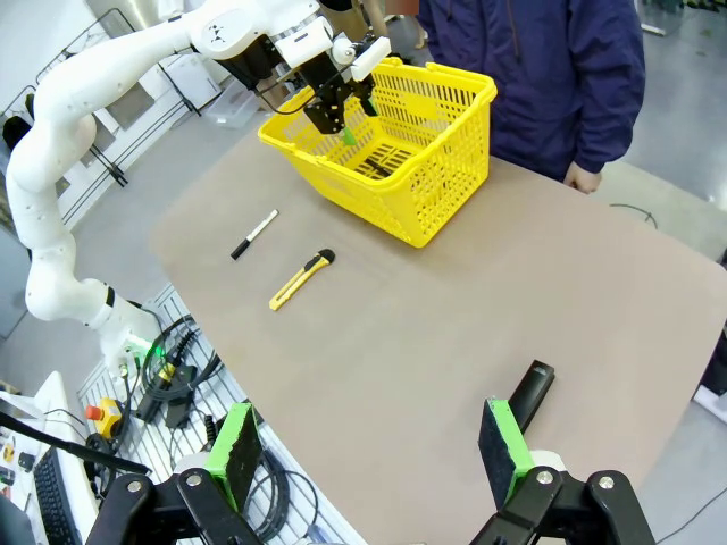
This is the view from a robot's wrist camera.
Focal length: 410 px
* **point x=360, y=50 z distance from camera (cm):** 50.5
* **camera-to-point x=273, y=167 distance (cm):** 96.0
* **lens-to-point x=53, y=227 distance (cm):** 69.4
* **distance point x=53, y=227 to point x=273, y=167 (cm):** 53.5
